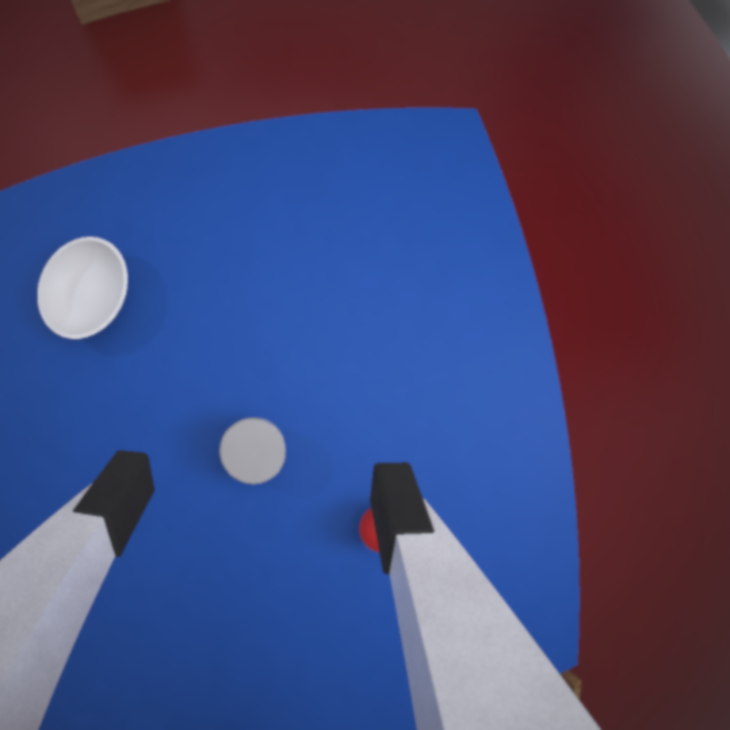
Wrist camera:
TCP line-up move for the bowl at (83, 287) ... Left by 0.18 meters and up by 0.02 meters
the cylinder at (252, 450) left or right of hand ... Left
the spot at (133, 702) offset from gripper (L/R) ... Left by 0.16 meters
